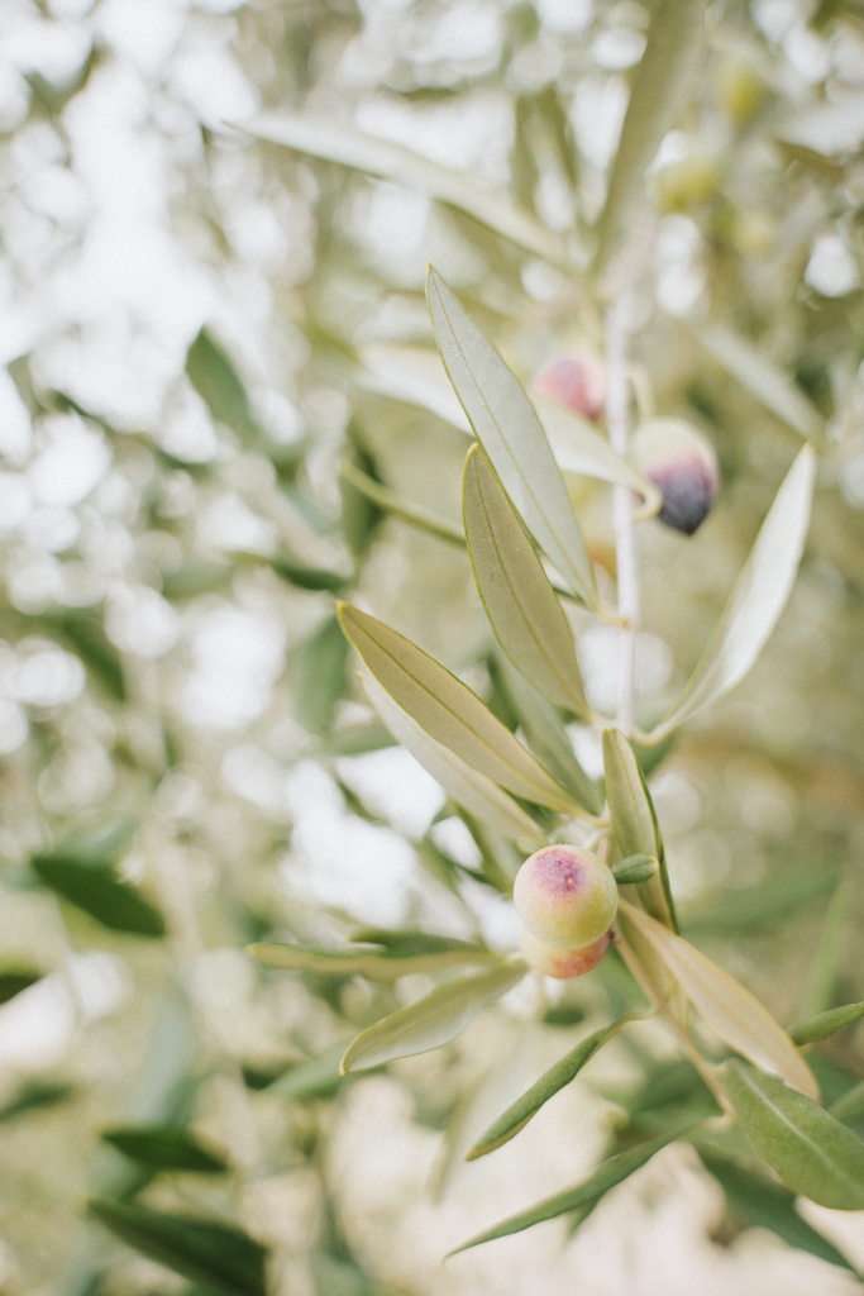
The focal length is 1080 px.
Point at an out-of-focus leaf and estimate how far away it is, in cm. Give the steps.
Location: (509, 438)
Edge pixels: (429, 270), (595, 604)
Apparent span = sqrt((595 - 429)**2 + (604 - 270)**2) = 373 px
Physical span ~ 5.2 cm
Depth = focal length * physical span / apparent span = 1080 * 5.2 / 373 = 15.1 cm
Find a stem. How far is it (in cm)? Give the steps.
Location: (623, 503)
Edge pixels: (617, 298), (626, 737)
Apparent span = sqrt((626 - 617)**2 + (737 - 298)**2) = 439 px
Physical span ~ 7.3 cm
Depth = focal length * physical span / apparent span = 1080 * 7.3 / 439 = 18.0 cm
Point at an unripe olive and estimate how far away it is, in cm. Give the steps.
Location: (678, 471)
Edge pixels: (658, 419), (700, 525)
Apparent span = sqrt((700 - 658)**2 + (525 - 419)**2) = 114 px
Physical span ~ 2.0 cm
Depth = focal length * physical span / apparent span = 1080 * 2.0 / 114 = 18.9 cm
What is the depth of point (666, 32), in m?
0.195
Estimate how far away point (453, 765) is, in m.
0.157
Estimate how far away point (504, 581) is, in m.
0.147
